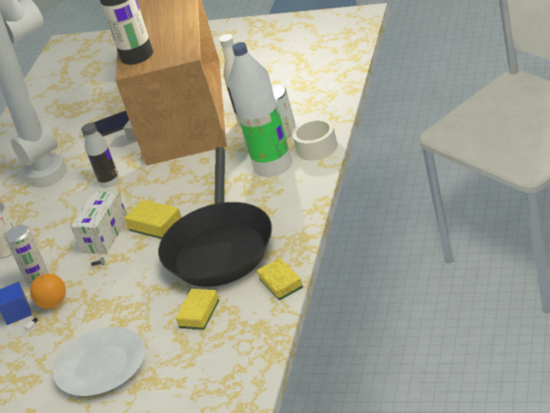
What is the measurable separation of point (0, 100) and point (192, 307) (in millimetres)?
3085

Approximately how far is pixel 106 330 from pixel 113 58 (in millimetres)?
1103

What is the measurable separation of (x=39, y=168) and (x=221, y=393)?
90.9 cm

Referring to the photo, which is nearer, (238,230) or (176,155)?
(238,230)

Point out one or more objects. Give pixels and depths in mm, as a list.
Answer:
- box (99, 223): 2719 mm
- pan (216, 238): 2698 mm

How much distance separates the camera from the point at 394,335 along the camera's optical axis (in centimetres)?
371.7

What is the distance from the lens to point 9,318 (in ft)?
8.625

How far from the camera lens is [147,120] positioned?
2.914 m

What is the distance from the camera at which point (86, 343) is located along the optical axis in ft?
8.261

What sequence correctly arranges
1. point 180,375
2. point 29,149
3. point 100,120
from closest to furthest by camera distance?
1. point 180,375
2. point 29,149
3. point 100,120

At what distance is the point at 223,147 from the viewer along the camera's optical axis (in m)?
2.839

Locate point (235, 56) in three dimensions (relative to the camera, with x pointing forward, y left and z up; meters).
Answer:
(2.690, 0.081, 0.312)

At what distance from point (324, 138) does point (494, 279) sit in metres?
1.183

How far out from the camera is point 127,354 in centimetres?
247.5

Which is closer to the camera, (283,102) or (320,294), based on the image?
(283,102)

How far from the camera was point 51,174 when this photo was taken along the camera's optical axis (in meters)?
2.996

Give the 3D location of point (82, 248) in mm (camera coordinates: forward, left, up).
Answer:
(2763, 412, -89)

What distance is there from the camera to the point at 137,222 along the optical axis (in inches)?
108.52
